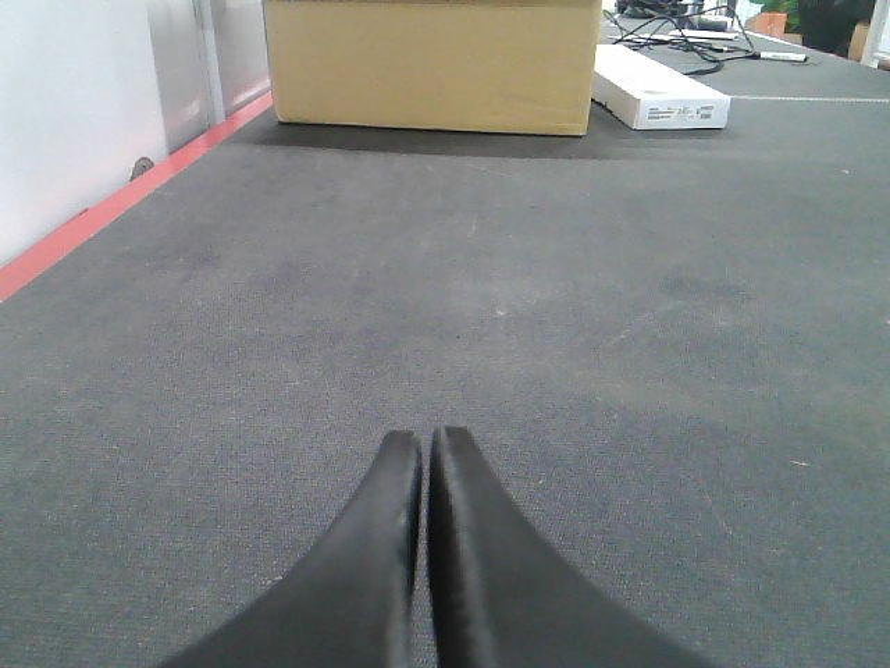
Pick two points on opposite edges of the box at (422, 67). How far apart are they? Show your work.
Actual size ≈ 45.1 cm
Opposite edges: (270, 67), (593, 67)
Size in the image = 593 - 270 = 323 px
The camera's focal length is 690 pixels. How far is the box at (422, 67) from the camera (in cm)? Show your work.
Distance from the camera = focal length · actual size / size in the image = 690 · 45.1 / 323 = 96.3 cm
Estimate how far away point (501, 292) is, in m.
0.542
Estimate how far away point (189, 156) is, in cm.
89.7
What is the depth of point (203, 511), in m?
0.329
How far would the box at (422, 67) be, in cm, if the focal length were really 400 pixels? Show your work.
Distance from the camera = focal length · actual size / size in the image = 400 · 45.1 / 323 = 55.9 cm
